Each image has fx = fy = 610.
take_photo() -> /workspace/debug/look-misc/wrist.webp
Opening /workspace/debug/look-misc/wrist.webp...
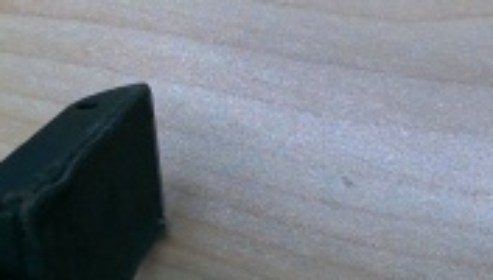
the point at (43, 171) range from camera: 7 centimetres.
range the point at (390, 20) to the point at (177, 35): 4 centimetres.
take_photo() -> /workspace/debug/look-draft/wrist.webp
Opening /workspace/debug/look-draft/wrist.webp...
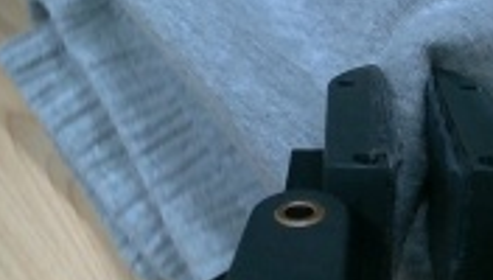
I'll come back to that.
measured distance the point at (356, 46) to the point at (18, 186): 14 centimetres.
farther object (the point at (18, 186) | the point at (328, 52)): The point at (18, 186).
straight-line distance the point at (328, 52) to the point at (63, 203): 12 centimetres.
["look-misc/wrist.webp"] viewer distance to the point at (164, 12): 12 centimetres.
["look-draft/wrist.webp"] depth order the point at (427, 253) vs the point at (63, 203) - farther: The point at (63, 203).
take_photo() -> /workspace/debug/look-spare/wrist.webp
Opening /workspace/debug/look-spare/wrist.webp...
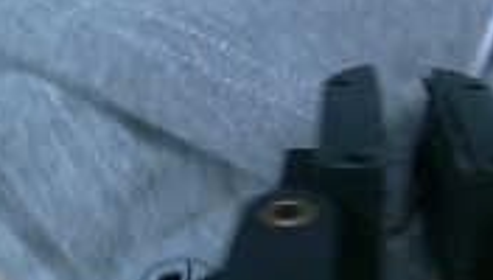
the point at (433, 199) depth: 9 centimetres.
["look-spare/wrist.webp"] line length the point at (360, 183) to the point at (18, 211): 6 centimetres.
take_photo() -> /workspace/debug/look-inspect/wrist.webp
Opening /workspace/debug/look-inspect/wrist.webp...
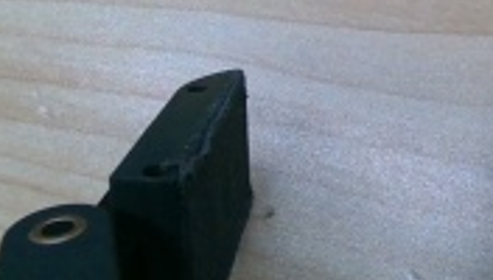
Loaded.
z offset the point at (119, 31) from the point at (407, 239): 3 centimetres.
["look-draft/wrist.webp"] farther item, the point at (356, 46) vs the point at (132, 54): The point at (132, 54).
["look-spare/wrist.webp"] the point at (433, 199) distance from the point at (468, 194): 2 centimetres.
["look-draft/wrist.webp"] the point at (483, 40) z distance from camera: 10 centimetres.
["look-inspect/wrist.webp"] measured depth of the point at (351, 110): 11 centimetres.
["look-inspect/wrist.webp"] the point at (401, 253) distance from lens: 10 centimetres.
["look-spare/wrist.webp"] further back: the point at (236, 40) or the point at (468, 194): The point at (236, 40).
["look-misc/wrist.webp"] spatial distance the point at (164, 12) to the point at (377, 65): 4 centimetres.
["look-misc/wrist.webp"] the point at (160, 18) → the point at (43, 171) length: 6 centimetres.
